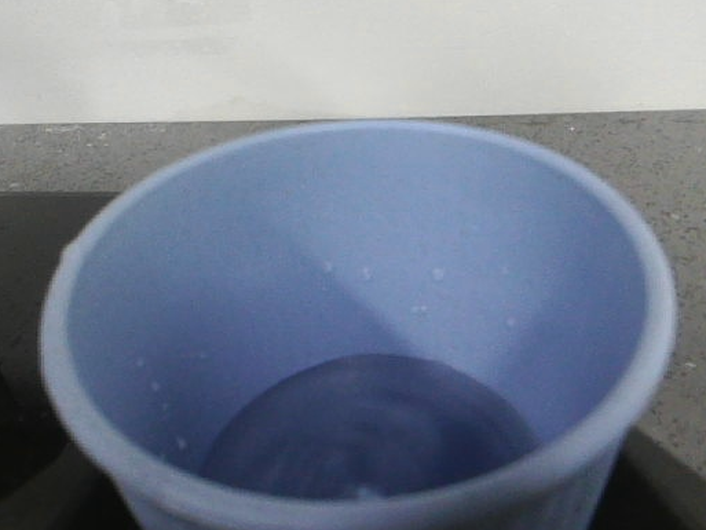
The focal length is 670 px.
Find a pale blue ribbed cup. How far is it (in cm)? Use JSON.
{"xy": [278, 253], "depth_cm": 12.7}
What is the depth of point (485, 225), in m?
0.120
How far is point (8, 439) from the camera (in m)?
0.210
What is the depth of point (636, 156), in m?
0.349
